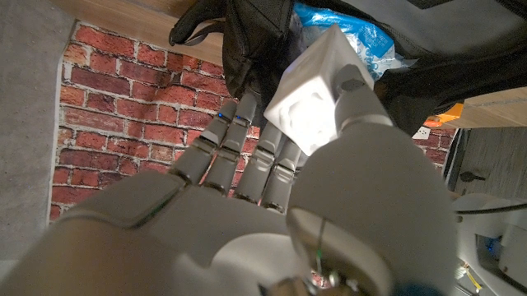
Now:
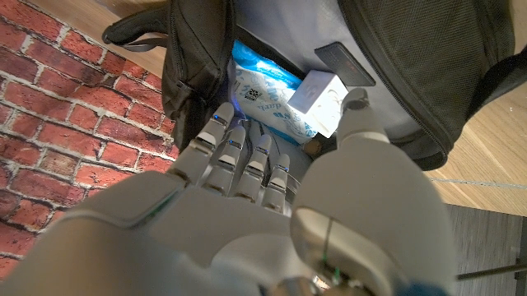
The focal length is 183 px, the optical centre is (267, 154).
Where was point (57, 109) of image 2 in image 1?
[149, 112]
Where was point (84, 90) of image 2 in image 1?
[161, 92]
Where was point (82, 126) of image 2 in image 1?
[168, 121]
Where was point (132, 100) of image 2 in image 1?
[196, 90]
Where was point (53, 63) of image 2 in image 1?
[137, 76]
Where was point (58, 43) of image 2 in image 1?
[135, 59]
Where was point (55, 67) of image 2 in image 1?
[139, 78]
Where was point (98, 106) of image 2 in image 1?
[174, 102]
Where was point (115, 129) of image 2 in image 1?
[190, 118]
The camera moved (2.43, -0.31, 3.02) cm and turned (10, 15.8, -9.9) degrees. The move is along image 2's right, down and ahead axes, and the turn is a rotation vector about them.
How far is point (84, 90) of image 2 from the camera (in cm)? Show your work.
Same point in image 1: (161, 92)
Lens distortion: small, but non-square pixels can throw off triangulation
Estimated depth ≈ 58.3 cm
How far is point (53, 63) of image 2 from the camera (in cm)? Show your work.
Same point in image 1: (137, 76)
Lens distortion: small, but non-square pixels can throw off triangulation
Estimated depth ≈ 56.9 cm
